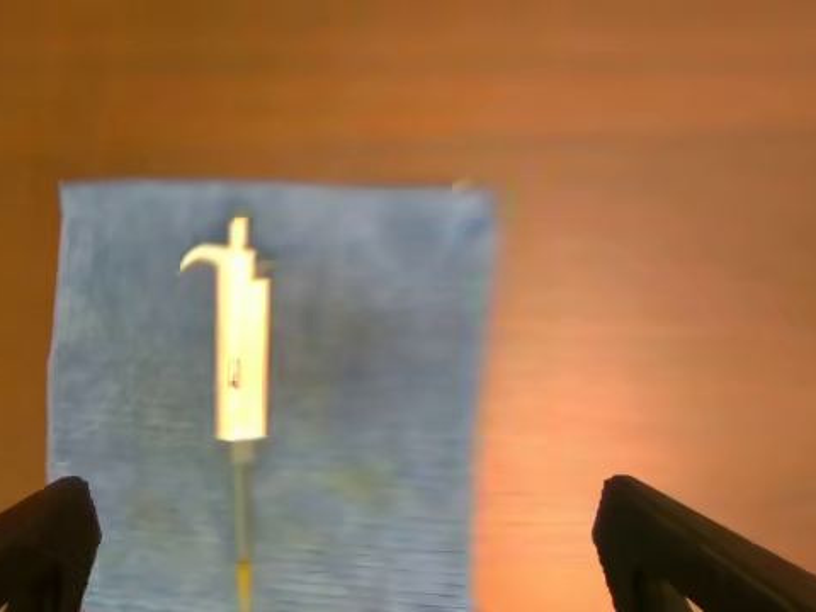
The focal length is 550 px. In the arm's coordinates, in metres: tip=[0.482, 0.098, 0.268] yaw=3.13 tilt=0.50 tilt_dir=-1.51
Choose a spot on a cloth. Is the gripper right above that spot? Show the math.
Cloth: pixel (378, 340)
Spot straight below the gripper: (374, 374)
Offset right in the picture ≈ 0.002 m
Offset up in the picture ≈ 0.022 m
Picture right, in the arm's axes = (cos(yaw), sin(yaw)) = (cos(3.13), sin(3.13)) = (-1.000, 0.012)
Picture up, in the arm's axes = (-sin(yaw), cos(yaw)) = (-0.012, -1.000)
Move = offset right × picture right + offset up × picture up = 0.002 × (-1.000, 0.012) + 0.022 × (-0.012, -1.000) = (-0.002, -0.022) m
New position = tip + move = (0.482, 0.098) + (-0.002, -0.022) = (0.480, 0.076) m
Length of the move = √((-0.002)² + (-0.022)²) = 0.022 m
Lined up (within 0.02 m)? 0.022 ≥ 0.02, so no
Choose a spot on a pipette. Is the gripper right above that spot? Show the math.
Pipette: pixel (242, 349)
Spot straight below the gripper: (374, 374)
Offset right in the picture ≈ -0.082 m
Offset up in the picture ≈ 0.016 m
Picture right, in the arm's axes = (cos(yaw), sin(yaw)) = (cos(3.13), sin(3.13)) = (-1.000, 0.012)
Picture up, in the arm's axes = (-sin(yaw), cos(yaw)) = (-0.012, -1.000)
Move = offset right × picture right + offset up × picture up = -0.082 × (-1.000, 0.012) + 0.016 × (-0.012, -1.000) = (0.082, -0.017) m
New position = tip + move = (0.482, 0.098) + (0.082, -0.017) = (0.564, 0.081) m
Length of the move = √(0.082² + (-0.017)²) = 0.084 m
Lined up (within 0.02 m)? 0.084 ≥ 0.02, so no
